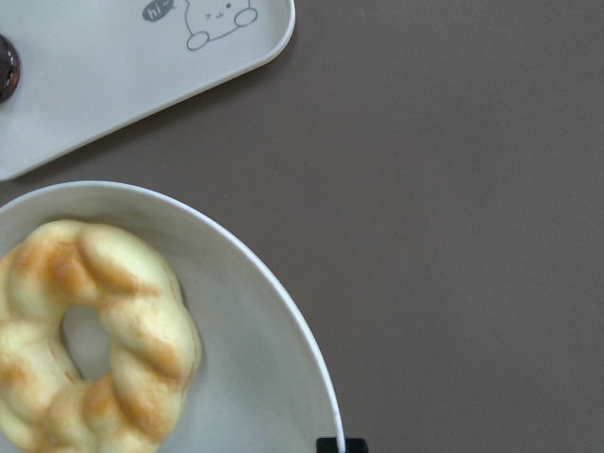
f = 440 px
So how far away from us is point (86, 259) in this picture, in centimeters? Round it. Around 18 cm.
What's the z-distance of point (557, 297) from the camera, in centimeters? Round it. Around 27 cm.
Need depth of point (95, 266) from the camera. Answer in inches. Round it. Around 7 in.
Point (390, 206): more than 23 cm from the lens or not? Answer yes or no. Yes.
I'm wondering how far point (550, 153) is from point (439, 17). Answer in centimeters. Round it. Around 11 cm.
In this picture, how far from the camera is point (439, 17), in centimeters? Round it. Around 29 cm.
